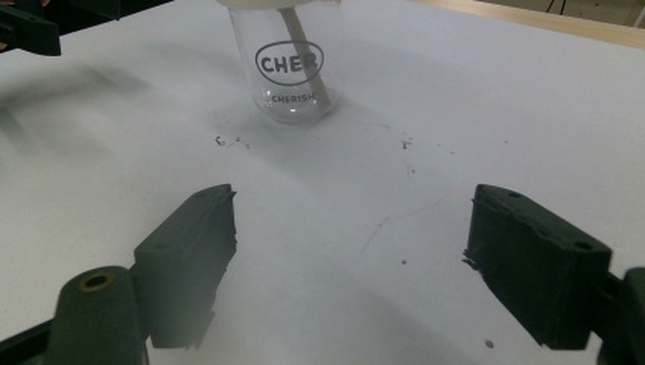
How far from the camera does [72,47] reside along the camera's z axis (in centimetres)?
39.9

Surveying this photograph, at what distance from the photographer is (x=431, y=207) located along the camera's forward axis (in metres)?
0.179

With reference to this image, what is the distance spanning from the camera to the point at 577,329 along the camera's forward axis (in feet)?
0.222

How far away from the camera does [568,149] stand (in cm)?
19.9

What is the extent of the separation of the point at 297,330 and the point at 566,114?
222 millimetres

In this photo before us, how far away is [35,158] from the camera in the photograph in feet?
0.814

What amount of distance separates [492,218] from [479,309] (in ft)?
0.244

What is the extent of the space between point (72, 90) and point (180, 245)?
35.0 centimetres

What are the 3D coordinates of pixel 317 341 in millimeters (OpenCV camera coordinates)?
(-2, 66, 137)

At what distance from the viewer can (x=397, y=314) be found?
142 mm

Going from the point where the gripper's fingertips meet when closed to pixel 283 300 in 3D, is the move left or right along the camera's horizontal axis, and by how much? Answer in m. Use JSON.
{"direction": "left", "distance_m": 0.026}

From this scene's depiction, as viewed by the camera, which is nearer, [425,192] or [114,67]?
[425,192]

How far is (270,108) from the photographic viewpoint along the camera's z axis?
234 millimetres

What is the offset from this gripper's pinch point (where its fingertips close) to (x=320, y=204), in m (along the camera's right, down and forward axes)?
(-0.010, 0.006, 0.076)

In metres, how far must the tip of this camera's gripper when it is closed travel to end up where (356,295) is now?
0.058

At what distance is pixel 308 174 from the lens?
0.207 m

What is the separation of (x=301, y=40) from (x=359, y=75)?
103 mm

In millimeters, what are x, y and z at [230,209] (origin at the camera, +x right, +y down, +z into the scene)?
(-25, 8, 92)

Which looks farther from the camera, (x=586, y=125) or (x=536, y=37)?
(x=536, y=37)

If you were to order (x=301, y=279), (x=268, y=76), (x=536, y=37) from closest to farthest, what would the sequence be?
(x=301, y=279) < (x=268, y=76) < (x=536, y=37)

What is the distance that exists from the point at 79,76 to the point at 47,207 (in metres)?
0.197

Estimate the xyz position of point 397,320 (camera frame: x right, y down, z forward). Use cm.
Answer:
(3.2, 5.9, 14.0)

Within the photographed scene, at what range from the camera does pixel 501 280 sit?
0.273 ft

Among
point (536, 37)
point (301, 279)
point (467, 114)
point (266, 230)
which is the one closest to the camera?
point (301, 279)

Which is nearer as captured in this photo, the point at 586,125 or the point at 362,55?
the point at 586,125

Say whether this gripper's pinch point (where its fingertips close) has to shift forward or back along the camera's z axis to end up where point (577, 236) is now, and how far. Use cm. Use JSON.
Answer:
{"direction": "back", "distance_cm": 4.5}

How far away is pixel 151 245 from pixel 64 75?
0.391 meters
